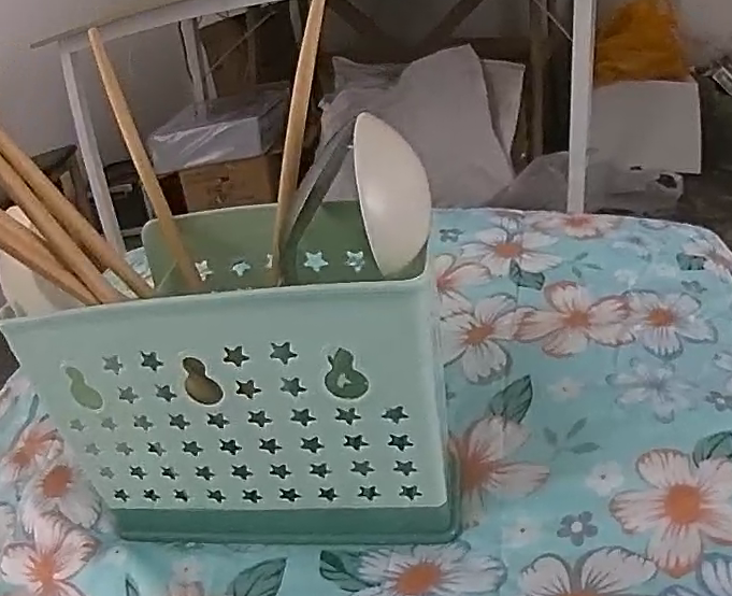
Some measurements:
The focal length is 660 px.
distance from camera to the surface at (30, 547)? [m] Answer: Approximately 0.303 metres
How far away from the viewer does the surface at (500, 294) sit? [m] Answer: Approximately 0.407 metres
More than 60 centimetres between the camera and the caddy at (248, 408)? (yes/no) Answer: No
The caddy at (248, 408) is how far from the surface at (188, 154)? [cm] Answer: Approximately 136.4 centimetres
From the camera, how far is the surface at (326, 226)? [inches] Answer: Approximately 10.4 inches
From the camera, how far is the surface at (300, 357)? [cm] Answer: Approximately 23.1 centimetres
